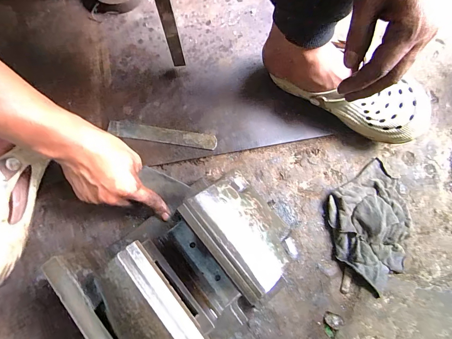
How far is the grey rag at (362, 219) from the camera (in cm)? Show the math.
Endpoints: (377, 158), (378, 295)
True span ~ 20.5 cm
Apparent span = sqrt((378 - 377)**2 + (295 - 158)**2) = 137 px
Focal length ~ 270 px
Distance from the camera = focal length * true span / apparent span = 270 * 20.5 / 137 = 40.4 cm
